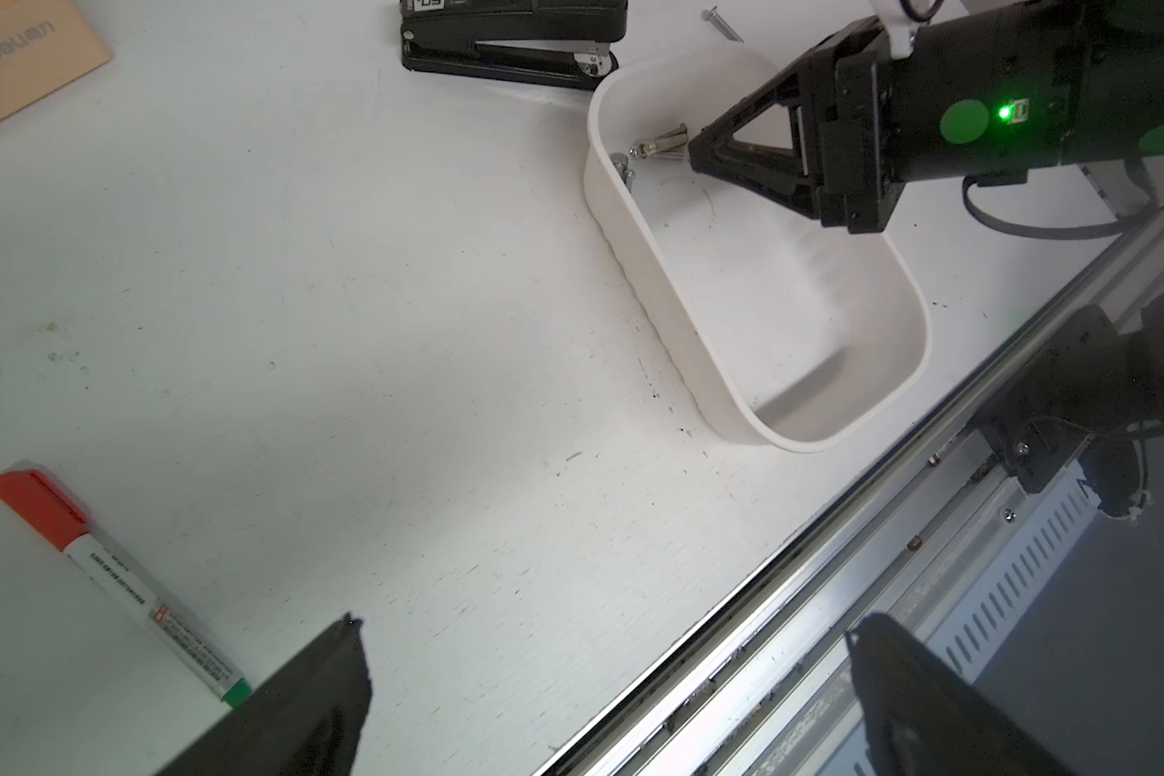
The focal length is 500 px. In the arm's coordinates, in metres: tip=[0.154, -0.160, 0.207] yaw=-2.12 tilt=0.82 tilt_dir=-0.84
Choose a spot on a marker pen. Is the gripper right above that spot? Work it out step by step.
Marker pen: pixel (33, 497)
Where the gripper would land: (511, 564)
Gap right in the picture ≈ -0.214 m
Gap up in the picture ≈ 0.031 m
Picture right, in the arm's axes = (cos(yaw), sin(yaw)) = (cos(-2.12), sin(-2.12)) = (-0.522, -0.853)
Picture up, in the arm's axes = (-sin(yaw), cos(yaw)) = (0.853, -0.522)
Move = gap right × picture right + gap up × picture up = -0.214 × (-0.522, -0.853) + 0.031 × (0.853, -0.522) = (0.138, 0.166) m
New position = tip + move = (0.154, -0.160) + (0.138, 0.166) = (0.292, 0.006) m
Length of the move = √(0.138² + 0.166²) = 0.216 m
Lined up (within 0.02 m)? 0.216 ≥ 0.02, so no
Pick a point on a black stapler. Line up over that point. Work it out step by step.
Black stapler: pixel (536, 33)
Where the gripper would land: (511, 564)
Gap right in the picture ≈ -0.005 m (as if seen from straight overhead; perspective puts the point's pixel right of the landing spot)
Gap up in the picture ≈ 0.315 m
Picture right, in the arm's axes = (cos(yaw), sin(yaw)) = (cos(-2.12), sin(-2.12)) = (-0.522, -0.853)
Picture up, in the arm's axes = (-sin(yaw), cos(yaw)) = (0.853, -0.522)
Move = gap right × picture right + gap up × picture up = -0.005 × (-0.522, -0.853) + 0.315 × (0.853, -0.522) = (0.271, -0.160) m
New position = tip + move = (0.154, -0.160) + (0.271, -0.160) = (0.425, -0.320) m
Length of the move = √(0.271² + (-0.160)²) = 0.315 m
Lined up before the move (within 0.02 m)? 0.315 ≥ 0.02, so no
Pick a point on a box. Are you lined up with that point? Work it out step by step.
Box: pixel (23, 36)
Where the gripper would land: (511, 564)
Gap right in the picture ≈ -0.256 m
Gap up in the picture ≈ 0.236 m
Picture right, in the arm's axes = (cos(yaw), sin(yaw)) = (cos(-2.12), sin(-2.12)) = (-0.522, -0.853)
Picture up, in the arm's axes = (-sin(yaw), cos(yaw)) = (0.853, -0.522)
Move = gap right × picture right + gap up × picture up = -0.256 × (-0.522, -0.853) + 0.236 × (0.853, -0.522) = (0.335, 0.095) m
New position = tip + move = (0.154, -0.160) + (0.335, 0.095) = (0.489, -0.065) m
Length of the move = √(0.335² + 0.095²) = 0.348 m
Lined up (within 0.02 m)? 0.348 ≥ 0.02, so no
